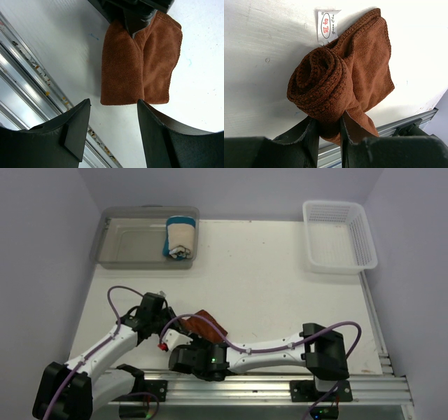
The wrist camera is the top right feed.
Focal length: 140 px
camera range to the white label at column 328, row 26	13.8 cm
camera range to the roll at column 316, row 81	11.0 cm
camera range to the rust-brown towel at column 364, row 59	17.0 cm
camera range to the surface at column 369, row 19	15.1 cm
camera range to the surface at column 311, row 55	11.9 cm
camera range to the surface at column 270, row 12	10.5 cm
